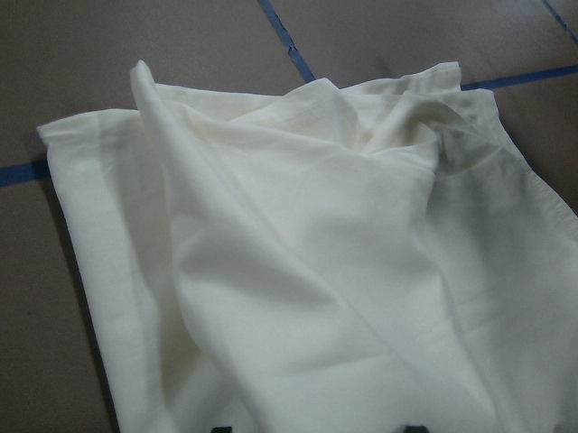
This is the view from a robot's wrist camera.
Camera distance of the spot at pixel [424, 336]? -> 224 mm
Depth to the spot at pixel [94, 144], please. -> 206 mm
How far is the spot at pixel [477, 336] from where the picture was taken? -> 249 mm
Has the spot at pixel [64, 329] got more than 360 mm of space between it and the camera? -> Nope
